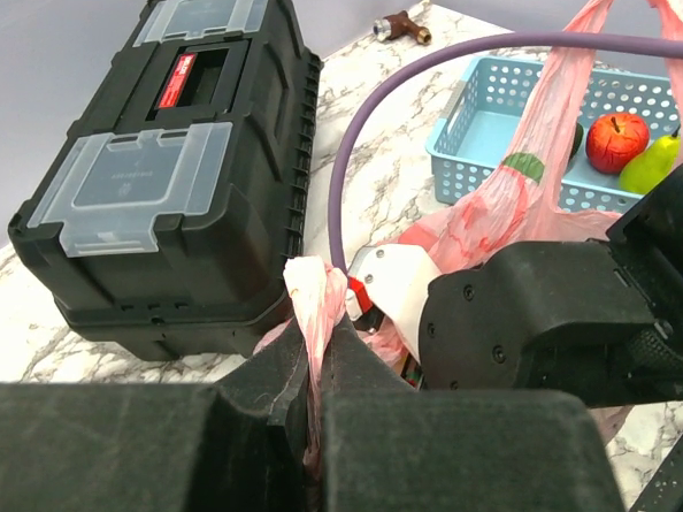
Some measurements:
- the point at column 158, row 25 depth (from camera): 19.5 inches.
- the point at column 408, row 270 range from camera: 9.9 inches.
- real distance the point at column 434, row 40 to the point at column 618, row 242: 28.1 inches.
- est. distance the point at column 158, row 25 to the point at column 255, row 283: 13.3 inches.
- the point at column 255, row 283 distance to camera: 14.1 inches.
- depth gap the point at column 434, row 40 vs the point at column 58, row 223: 18.4 inches.
- the point at column 618, row 242 distance from lens: 7.2 inches.
